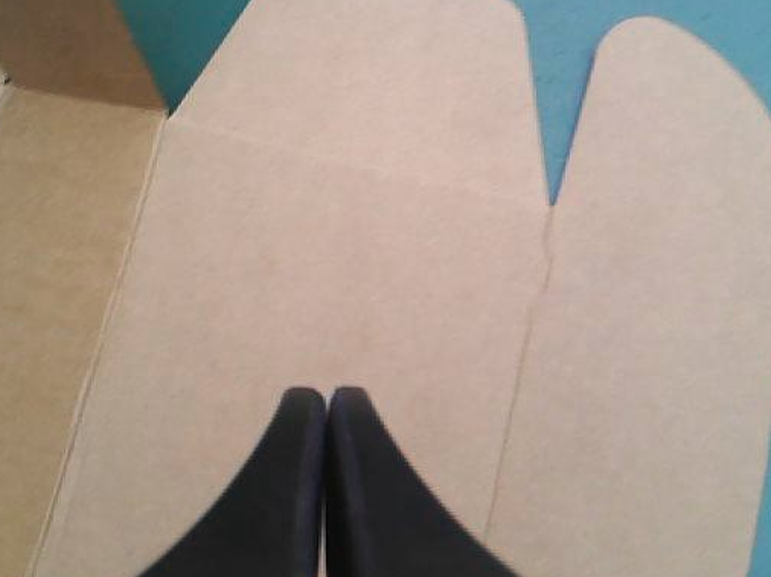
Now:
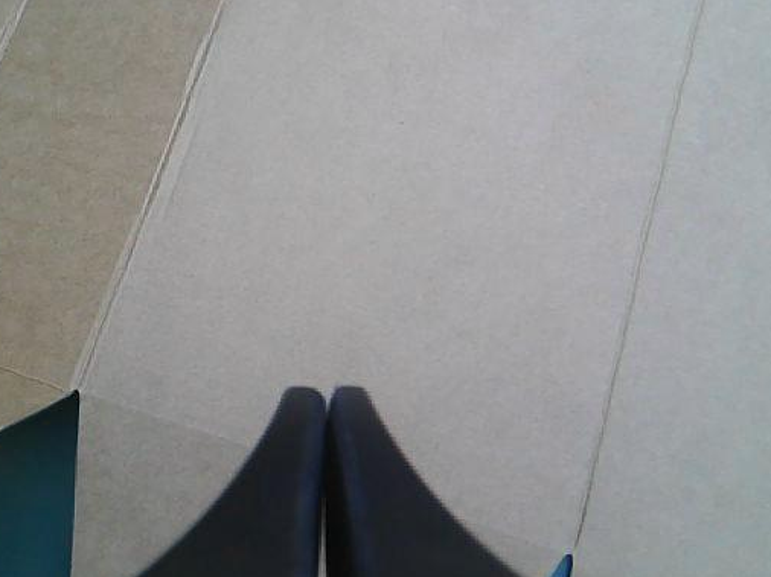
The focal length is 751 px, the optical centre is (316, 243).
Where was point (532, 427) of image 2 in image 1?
out of view
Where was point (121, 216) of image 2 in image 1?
[22, 527]
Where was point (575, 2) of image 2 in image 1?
[414, 326]
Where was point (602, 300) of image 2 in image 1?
out of view
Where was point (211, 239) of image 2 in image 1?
[100, 550]
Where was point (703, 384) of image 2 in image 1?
out of view
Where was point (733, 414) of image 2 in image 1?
out of view
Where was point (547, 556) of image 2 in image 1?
out of view
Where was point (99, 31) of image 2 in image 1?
out of view
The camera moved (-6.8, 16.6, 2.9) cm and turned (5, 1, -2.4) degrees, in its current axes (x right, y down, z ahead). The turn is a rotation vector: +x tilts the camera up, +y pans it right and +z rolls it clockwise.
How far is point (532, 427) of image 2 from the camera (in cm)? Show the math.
Match in image 1: out of view, so can't triangulate
Depth ≈ 27.0 cm
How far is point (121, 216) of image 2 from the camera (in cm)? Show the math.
Match in image 1: (22, 527)
Lens distortion: small
Without the rotation = (22, 527) rotated by (-5, -1, 2.4) degrees = (-18, 593)
Disparity in y = 593 - 216 = 377 px
Pixels from centre = 593 - 243 = 350 px
Depth = (focal length · move down - pixels from centre · move ahead) / disparity = (751 · 16.6 - 350 · 2.9) / 377 = (12466.6 - 1015) / 377 = 11451.6 / 377 = 30.4 cm
